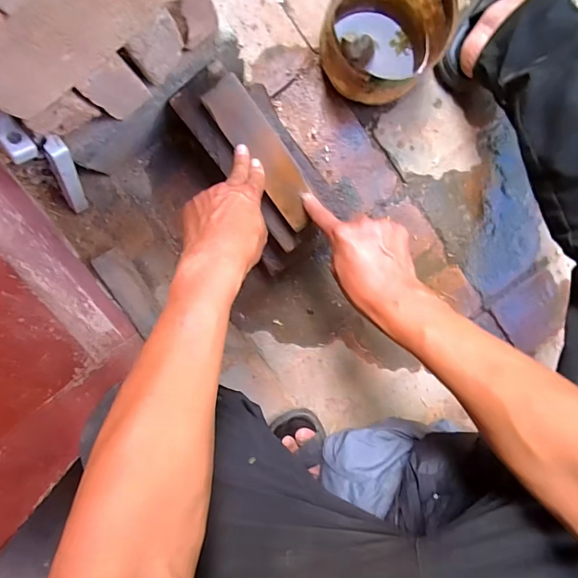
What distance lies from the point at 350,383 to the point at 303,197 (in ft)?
1.107

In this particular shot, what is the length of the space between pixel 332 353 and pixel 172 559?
45.1 cm

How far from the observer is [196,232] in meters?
0.387

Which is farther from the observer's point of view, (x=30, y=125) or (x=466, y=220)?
(x=466, y=220)

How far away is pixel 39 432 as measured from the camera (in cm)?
35.4

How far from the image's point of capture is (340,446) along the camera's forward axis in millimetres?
534

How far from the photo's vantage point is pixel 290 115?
60.4 centimetres

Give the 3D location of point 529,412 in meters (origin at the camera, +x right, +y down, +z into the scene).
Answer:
(0.181, 0.093, 0.305)

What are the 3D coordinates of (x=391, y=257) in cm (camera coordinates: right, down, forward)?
(10.3, -3.2, 41.2)

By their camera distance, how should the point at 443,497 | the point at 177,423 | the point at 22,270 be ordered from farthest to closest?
the point at 22,270 > the point at 443,497 > the point at 177,423

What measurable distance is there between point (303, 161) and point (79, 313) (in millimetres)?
382

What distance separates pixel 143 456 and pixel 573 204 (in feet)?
1.583

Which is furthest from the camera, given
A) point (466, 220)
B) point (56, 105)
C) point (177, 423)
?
point (466, 220)

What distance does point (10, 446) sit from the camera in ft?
1.063

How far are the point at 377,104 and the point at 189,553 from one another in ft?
1.958

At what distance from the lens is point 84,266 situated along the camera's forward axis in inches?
23.93

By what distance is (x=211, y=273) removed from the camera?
0.338m

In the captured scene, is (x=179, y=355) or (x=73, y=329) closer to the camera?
(x=179, y=355)

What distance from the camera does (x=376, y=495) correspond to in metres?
0.490

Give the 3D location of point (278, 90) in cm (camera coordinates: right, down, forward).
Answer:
(-1.5, -29.3, 60.1)

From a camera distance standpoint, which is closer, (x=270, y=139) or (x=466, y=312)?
(x=270, y=139)

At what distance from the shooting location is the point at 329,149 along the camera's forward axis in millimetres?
612

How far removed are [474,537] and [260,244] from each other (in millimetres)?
318
